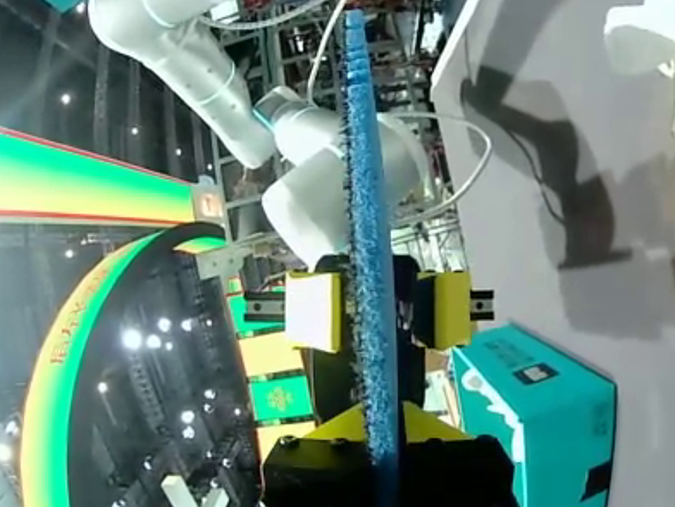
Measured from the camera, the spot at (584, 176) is 0.35 m away.
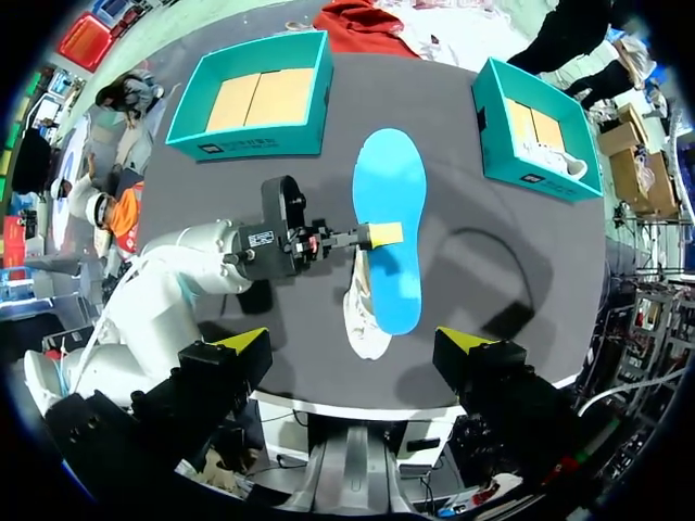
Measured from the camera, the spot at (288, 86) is 0.49 m away.
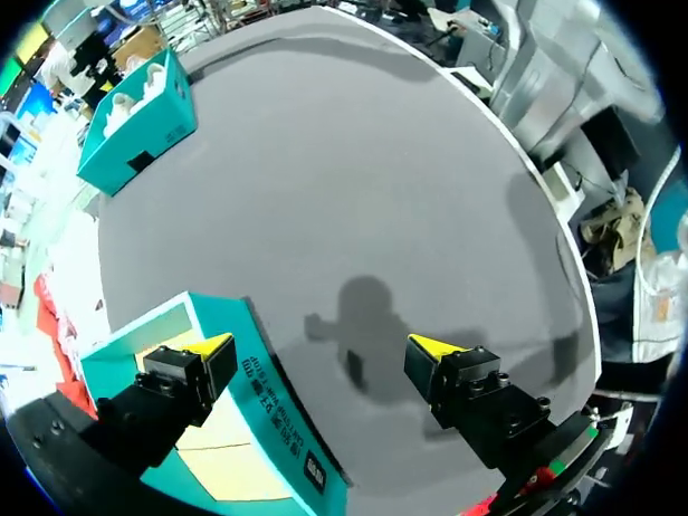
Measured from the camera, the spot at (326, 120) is 0.39 m away.
